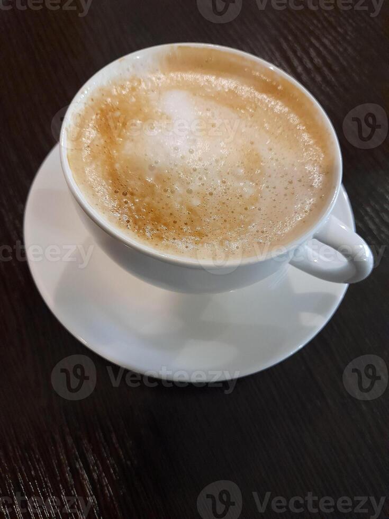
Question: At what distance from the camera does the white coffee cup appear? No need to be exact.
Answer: 211 mm.

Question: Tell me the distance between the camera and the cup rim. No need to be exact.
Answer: 210 mm.

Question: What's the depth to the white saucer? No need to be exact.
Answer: 250 mm.

